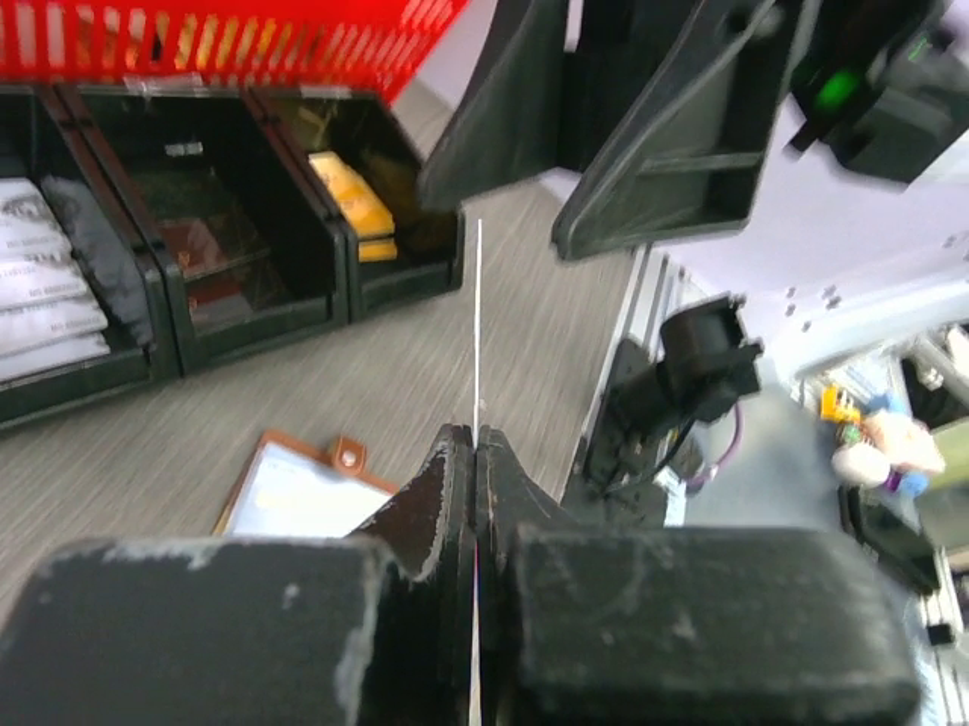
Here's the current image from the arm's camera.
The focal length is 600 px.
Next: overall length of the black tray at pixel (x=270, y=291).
~0.180 meters

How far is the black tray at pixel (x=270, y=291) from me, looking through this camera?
~0.429 meters

